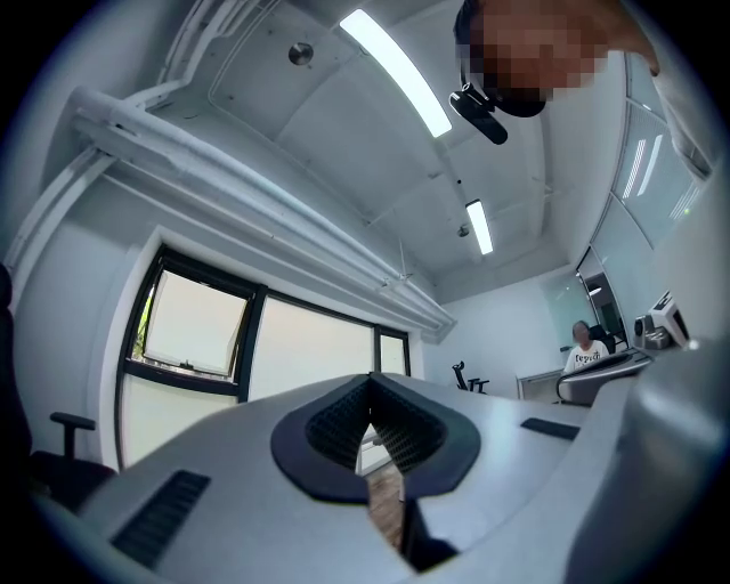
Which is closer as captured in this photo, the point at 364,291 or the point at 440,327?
the point at 364,291

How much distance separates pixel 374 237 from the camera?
249.6 cm

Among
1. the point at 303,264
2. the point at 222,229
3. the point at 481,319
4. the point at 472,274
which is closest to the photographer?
the point at 222,229

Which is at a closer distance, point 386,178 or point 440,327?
point 386,178

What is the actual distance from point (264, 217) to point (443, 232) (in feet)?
9.18

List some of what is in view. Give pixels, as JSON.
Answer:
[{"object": "seated person", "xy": [587, 357]}]

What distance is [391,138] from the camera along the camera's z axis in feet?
5.08

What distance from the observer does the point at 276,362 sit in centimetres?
137.7

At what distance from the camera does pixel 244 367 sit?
1.10m

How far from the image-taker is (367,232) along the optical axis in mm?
2385

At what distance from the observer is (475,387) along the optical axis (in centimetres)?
272.8

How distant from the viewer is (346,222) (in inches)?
80.48

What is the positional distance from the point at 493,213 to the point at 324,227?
2.92 metres

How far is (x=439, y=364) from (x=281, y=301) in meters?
3.31

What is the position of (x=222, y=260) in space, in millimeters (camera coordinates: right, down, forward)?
(-1074, -225, 1060)

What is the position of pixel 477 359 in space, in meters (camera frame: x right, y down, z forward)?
(2.180, 1.368, 2.926)

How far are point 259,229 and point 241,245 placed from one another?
0.23 metres

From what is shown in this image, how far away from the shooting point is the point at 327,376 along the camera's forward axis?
1.72 metres
